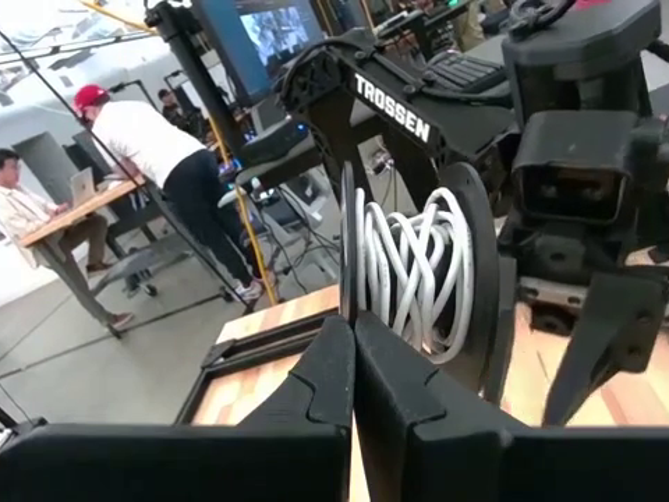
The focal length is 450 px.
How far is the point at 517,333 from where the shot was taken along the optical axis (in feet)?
1.874

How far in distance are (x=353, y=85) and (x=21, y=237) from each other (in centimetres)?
337.8

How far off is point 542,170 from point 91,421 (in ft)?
9.507

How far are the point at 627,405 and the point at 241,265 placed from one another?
232.8 cm

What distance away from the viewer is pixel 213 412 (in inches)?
28.82

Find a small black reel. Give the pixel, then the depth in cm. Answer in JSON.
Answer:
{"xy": [414, 272], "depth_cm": 13.2}

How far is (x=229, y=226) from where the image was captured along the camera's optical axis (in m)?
2.519

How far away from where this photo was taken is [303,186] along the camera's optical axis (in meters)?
2.387

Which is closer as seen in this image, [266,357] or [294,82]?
[294,82]

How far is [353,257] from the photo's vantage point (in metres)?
0.121

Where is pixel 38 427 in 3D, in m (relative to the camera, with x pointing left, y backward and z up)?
(1.634, -2.383, -0.972)

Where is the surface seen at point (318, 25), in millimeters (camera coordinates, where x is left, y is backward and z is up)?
(50, -1380, 689)

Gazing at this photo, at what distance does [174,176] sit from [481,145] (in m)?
2.187

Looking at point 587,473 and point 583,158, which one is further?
point 583,158

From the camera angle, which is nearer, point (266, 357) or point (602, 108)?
point (602, 108)

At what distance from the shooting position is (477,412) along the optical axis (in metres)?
0.060

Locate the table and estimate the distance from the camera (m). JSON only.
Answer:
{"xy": [82, 211], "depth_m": 2.834}

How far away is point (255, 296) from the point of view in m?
2.691

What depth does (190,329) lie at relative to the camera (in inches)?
116.10
